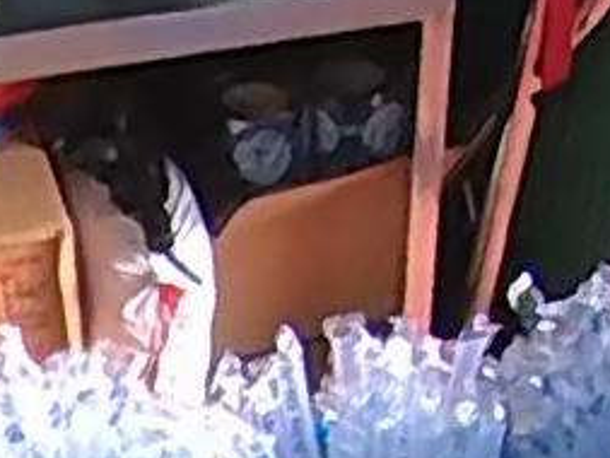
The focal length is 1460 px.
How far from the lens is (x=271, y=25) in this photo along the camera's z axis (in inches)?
68.91

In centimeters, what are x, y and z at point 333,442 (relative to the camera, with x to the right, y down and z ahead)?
(1.5, 10.8, 73.4)

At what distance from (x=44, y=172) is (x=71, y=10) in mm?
201

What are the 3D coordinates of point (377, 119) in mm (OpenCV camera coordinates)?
(99, -150, 2017)

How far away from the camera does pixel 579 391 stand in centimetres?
72.1

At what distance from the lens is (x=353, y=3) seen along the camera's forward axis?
1729 millimetres

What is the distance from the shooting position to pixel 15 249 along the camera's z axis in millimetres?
1731

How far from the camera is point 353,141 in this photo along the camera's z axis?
80.87 inches

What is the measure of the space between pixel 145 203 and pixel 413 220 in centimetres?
38.8

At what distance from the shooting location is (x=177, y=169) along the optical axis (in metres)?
1.878

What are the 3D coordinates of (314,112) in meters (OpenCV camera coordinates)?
(0.013, -0.159, 2.005)

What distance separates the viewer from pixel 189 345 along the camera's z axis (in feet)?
6.219

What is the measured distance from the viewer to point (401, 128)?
6.712 feet

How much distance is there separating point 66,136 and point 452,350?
116.8 centimetres

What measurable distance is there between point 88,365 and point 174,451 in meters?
0.077

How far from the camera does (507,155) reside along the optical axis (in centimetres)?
217.7

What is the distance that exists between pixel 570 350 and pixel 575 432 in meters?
0.046

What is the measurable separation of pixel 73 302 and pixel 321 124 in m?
0.455
